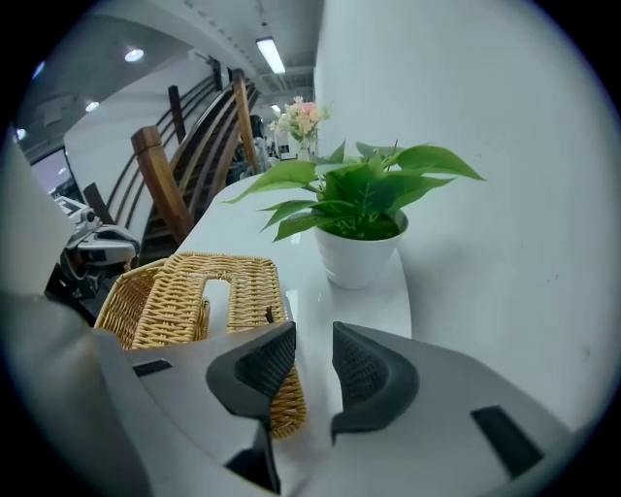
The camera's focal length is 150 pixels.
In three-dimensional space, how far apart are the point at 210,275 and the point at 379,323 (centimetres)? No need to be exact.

22 cm.

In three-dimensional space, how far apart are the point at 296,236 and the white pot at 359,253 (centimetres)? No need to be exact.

19 cm.

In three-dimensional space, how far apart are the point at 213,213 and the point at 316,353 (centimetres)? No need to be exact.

53 cm.

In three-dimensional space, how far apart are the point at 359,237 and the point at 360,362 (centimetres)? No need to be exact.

12 cm.

